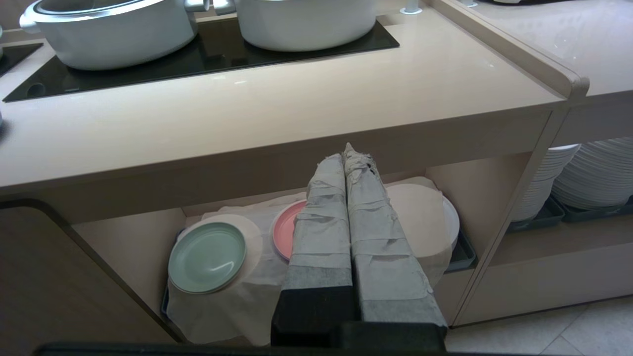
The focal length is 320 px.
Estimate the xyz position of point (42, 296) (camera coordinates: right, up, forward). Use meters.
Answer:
(-0.513, -0.219, 0.584)

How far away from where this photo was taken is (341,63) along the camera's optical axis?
60.7 cm

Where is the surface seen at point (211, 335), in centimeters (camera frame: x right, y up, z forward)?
(-26.6, -39.2, 78.9)

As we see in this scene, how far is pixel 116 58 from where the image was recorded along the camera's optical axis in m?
0.639

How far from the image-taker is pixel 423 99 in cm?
48.7

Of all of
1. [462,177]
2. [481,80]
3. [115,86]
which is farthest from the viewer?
[462,177]

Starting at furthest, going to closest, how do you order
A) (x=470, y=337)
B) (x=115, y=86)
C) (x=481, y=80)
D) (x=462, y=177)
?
(x=470, y=337) > (x=462, y=177) > (x=115, y=86) > (x=481, y=80)

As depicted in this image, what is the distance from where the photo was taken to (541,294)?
963mm

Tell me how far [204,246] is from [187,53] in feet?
1.528

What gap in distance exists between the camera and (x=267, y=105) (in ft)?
1.681

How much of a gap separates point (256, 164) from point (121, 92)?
34.5 centimetres

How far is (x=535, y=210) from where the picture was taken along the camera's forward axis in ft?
2.754

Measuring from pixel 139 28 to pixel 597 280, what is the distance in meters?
1.379

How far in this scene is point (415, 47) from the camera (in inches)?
24.96

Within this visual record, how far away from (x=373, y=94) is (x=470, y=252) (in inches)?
20.03

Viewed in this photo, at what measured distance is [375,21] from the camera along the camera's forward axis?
0.756 meters

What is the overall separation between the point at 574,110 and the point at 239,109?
0.517 m

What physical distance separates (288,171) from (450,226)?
1.699ft

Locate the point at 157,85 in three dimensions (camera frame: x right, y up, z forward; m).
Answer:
(-0.305, 0.177, 0.600)

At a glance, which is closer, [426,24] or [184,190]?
[184,190]

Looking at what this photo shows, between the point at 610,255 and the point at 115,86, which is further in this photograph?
the point at 610,255

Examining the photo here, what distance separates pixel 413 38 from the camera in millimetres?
669

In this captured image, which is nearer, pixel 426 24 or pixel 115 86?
pixel 115 86
